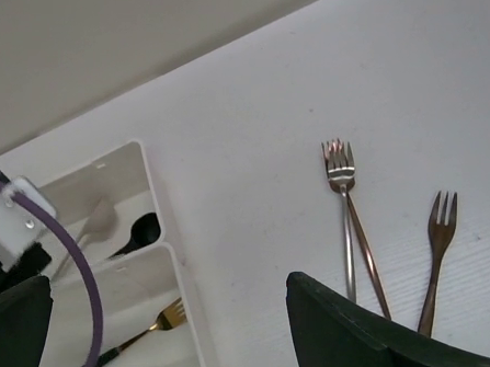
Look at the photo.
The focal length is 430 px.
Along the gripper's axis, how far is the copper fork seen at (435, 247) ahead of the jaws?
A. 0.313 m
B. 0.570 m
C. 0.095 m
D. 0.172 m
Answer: D. 0.172 m
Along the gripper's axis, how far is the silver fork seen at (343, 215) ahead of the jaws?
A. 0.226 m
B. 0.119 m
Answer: A. 0.226 m
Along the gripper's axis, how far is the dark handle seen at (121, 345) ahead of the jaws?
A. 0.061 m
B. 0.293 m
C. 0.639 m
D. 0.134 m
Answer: D. 0.134 m
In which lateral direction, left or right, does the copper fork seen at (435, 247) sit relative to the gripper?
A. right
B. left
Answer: A. right
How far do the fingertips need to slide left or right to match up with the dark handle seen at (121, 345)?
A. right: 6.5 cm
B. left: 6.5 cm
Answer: B. left: 6.5 cm
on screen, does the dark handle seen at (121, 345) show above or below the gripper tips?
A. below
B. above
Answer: A. below
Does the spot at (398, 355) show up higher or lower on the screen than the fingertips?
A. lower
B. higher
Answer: A. lower
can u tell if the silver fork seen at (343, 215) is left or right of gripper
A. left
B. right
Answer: B. right
